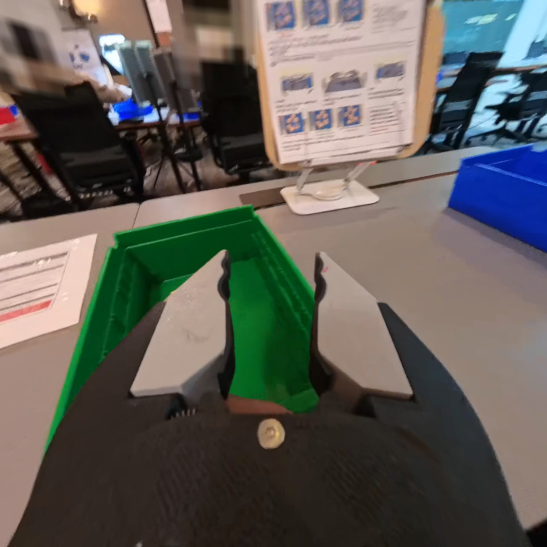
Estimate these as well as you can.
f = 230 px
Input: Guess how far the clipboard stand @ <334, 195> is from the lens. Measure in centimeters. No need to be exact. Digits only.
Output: 59
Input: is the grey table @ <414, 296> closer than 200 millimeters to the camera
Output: no
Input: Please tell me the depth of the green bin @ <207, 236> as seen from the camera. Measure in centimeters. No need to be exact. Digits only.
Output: 38
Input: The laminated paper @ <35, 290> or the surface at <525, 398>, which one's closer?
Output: surface at <525, 398>
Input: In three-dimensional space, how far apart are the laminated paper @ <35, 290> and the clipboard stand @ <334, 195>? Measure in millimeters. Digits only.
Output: 647
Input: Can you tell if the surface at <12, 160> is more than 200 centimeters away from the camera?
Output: yes
